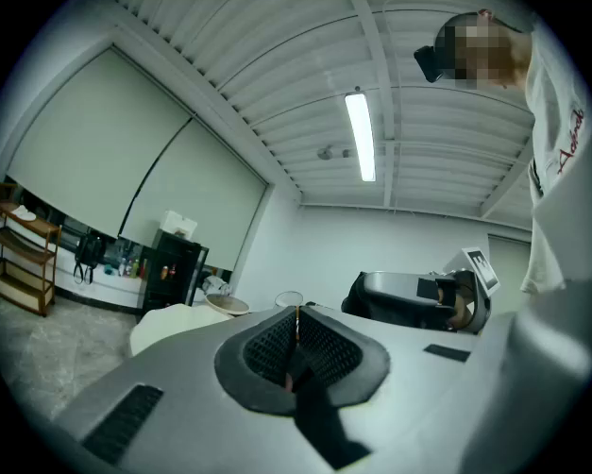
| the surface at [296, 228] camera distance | 332cm. |
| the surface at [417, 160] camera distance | 145cm. |
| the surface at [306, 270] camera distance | 287cm. |
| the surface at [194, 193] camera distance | 163cm. |
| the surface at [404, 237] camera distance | 226cm. |
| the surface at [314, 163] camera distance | 230cm. |
